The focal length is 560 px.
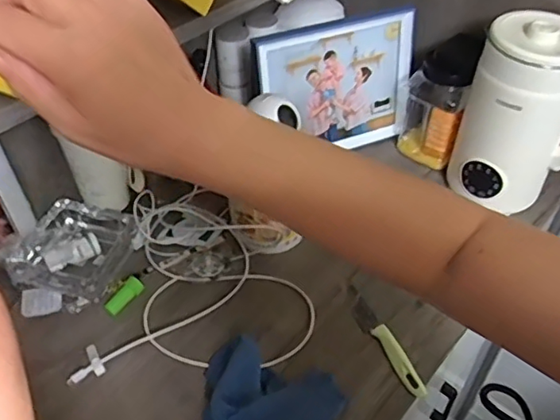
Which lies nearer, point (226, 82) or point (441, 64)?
point (441, 64)

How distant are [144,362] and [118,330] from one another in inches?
2.37

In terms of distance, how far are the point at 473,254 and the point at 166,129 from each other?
20.3 cm

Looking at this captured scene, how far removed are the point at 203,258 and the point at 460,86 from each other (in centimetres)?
46.6

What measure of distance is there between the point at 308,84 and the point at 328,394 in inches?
19.32

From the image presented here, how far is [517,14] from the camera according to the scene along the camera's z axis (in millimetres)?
756

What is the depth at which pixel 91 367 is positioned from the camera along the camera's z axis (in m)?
0.688

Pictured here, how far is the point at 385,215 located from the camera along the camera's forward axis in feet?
1.139

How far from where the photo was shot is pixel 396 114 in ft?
3.277

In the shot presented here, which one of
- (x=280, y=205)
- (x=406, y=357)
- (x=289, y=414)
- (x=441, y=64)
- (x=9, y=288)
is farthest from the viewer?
(x=441, y=64)

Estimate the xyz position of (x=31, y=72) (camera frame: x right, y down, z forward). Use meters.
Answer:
(-0.126, -0.069, 0.287)

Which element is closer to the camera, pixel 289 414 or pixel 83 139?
pixel 83 139

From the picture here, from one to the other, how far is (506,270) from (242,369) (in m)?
0.401

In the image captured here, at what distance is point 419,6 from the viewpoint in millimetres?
926

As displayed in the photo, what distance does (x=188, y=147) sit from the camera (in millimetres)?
311

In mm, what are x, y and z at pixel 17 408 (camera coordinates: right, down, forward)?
(-120, 91, 261)

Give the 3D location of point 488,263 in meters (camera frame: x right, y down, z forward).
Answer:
(0.131, 0.033, 0.348)

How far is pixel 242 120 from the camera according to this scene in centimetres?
32.9

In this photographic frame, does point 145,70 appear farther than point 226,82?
No

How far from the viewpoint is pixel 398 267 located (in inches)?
14.13

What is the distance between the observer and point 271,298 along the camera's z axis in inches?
30.14

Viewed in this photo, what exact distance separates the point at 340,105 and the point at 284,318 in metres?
0.393

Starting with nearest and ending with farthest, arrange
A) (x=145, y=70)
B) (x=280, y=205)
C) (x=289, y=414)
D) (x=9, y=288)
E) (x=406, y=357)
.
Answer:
(x=145, y=70), (x=280, y=205), (x=289, y=414), (x=406, y=357), (x=9, y=288)
